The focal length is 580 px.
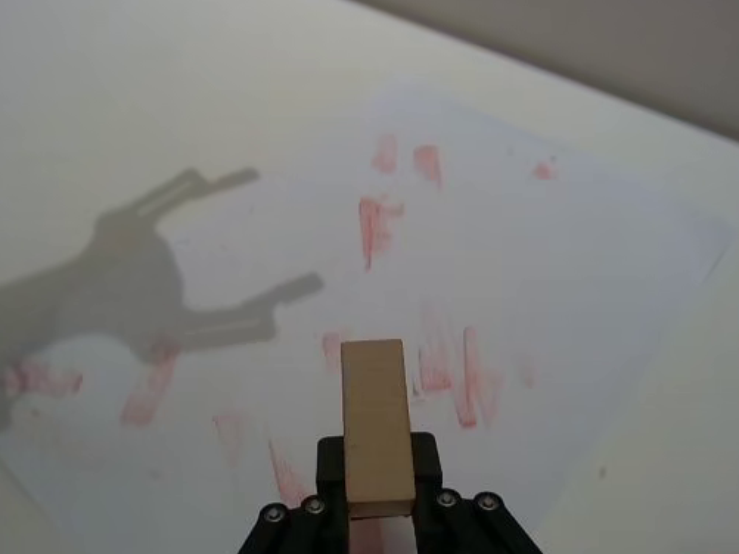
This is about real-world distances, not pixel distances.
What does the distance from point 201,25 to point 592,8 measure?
253mm

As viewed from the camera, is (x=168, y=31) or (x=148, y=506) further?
(x=168, y=31)

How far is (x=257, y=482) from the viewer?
8.34 inches

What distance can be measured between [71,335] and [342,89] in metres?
0.21

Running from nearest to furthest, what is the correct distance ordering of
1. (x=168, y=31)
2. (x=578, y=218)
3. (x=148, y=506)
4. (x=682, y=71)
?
1. (x=148, y=506)
2. (x=578, y=218)
3. (x=682, y=71)
4. (x=168, y=31)

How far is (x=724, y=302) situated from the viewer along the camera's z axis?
0.859 feet

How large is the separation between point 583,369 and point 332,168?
161 millimetres

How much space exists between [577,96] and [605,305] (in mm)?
157

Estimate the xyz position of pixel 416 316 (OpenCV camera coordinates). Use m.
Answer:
(0.021, 0.017, 0.255)

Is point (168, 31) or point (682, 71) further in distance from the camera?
point (168, 31)

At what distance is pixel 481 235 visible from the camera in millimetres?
283

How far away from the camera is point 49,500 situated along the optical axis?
21.1 centimetres

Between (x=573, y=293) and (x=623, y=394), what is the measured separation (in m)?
0.05

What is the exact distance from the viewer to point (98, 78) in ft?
1.18

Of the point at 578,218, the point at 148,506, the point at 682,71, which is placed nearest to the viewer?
the point at 148,506

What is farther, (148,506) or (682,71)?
(682,71)

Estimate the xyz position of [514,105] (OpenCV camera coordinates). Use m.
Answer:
(0.086, -0.102, 0.349)

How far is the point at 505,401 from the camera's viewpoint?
232mm

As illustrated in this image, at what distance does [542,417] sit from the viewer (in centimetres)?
22.9

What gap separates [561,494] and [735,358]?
0.10 meters

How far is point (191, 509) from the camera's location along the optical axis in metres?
0.21

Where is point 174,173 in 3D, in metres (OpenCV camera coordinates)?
(-0.104, -0.055, 0.311)

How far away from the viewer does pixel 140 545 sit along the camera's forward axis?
0.20 meters
